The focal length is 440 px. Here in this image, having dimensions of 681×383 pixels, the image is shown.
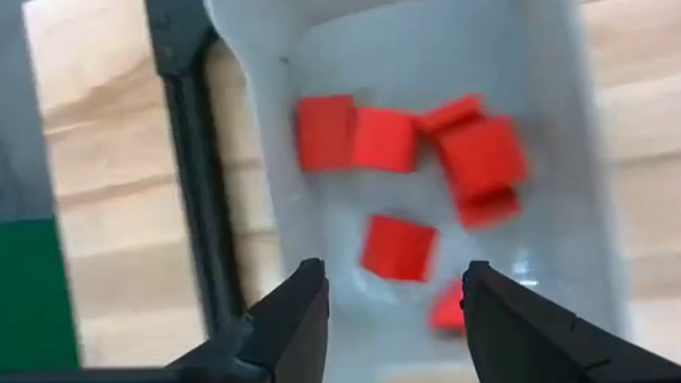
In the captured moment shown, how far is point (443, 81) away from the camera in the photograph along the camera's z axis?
0.236m

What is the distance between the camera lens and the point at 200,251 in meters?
0.262

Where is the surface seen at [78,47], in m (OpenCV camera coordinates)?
(-0.178, -0.098, 0.303)

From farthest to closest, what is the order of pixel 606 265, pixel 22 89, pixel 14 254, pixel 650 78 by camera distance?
pixel 22 89 → pixel 14 254 → pixel 650 78 → pixel 606 265

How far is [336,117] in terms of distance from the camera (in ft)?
0.755

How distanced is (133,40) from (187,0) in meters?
0.063

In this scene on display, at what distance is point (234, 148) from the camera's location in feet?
0.898

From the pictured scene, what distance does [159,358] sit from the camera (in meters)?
0.293

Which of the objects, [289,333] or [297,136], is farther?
[297,136]

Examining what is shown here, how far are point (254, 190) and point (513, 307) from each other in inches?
8.38

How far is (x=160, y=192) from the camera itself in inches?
11.36

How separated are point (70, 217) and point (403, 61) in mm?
251

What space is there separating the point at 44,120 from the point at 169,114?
0.385 ft

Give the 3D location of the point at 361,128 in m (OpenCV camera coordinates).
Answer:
(0.011, -0.032, 0.219)

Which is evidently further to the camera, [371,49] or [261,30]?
[371,49]

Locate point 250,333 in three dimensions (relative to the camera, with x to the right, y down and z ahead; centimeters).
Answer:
(-1.4, 2.2, 6.8)

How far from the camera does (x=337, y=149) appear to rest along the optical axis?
231 millimetres

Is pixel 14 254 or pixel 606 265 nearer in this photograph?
pixel 606 265

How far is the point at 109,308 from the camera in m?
0.304

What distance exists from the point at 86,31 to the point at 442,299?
29.0cm

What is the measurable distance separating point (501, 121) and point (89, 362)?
316 millimetres

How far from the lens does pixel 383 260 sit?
0.231 meters

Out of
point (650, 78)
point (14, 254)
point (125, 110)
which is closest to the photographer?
point (650, 78)
